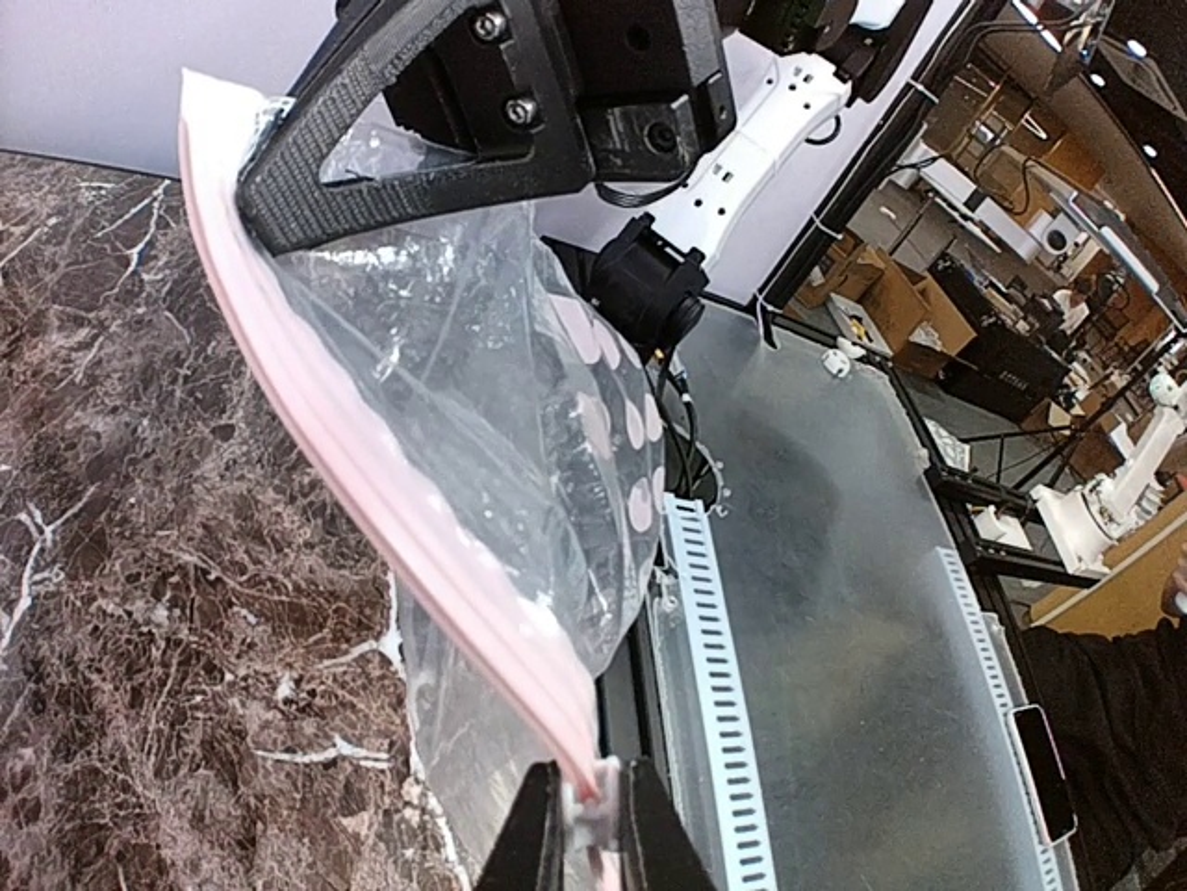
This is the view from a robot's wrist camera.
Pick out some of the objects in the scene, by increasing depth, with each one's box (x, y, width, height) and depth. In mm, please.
black smartphone: [1009, 705, 69, 140], 462 mm
cardboard box: [862, 252, 114, 127], 2966 mm
cardboard box: [798, 245, 90, 63], 3047 mm
cardboard box: [1020, 399, 54, 39], 3340 mm

